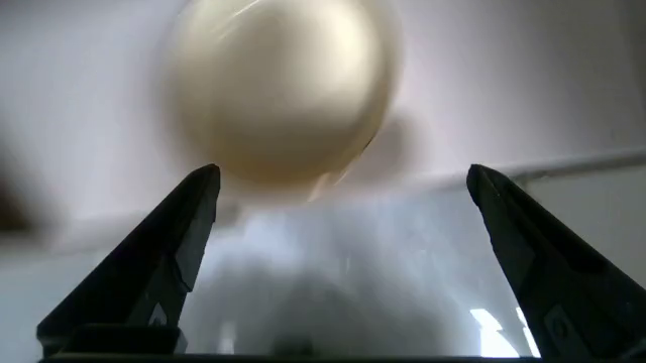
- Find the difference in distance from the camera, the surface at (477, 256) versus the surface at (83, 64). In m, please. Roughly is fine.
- Roughly 0.26 m
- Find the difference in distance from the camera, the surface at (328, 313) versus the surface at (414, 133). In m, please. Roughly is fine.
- Roughly 0.13 m
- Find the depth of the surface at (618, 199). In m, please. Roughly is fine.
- Roughly 0.52 m
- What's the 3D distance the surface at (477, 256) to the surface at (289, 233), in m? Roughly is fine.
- Roughly 0.34 m
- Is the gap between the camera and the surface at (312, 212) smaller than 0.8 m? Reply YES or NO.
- YES
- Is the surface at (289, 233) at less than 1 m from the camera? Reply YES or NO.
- YES
